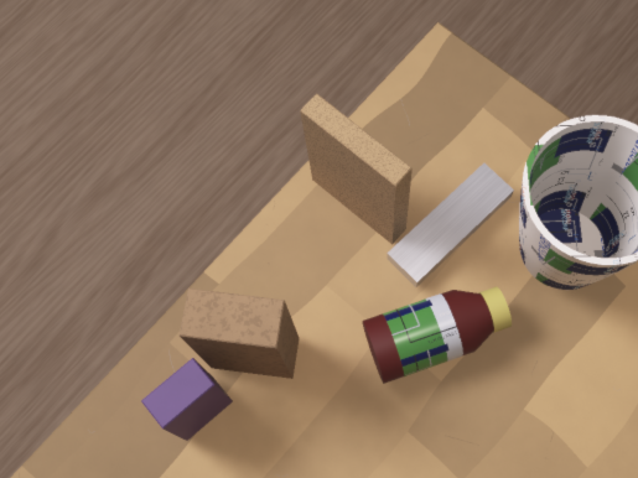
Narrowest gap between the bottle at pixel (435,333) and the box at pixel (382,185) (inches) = 2.1
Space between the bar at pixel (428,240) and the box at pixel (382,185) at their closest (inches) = 0.2
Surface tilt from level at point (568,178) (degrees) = 82
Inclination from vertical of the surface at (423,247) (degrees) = 90
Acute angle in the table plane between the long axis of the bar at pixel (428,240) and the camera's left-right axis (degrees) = 43
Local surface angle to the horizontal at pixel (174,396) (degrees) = 0
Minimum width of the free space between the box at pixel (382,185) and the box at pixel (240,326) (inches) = 3.9
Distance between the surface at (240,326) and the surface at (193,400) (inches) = 2.5
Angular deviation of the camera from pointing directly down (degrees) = 17
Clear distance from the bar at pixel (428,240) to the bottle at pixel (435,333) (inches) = 0.6
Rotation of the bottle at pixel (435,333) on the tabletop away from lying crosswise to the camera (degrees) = 18
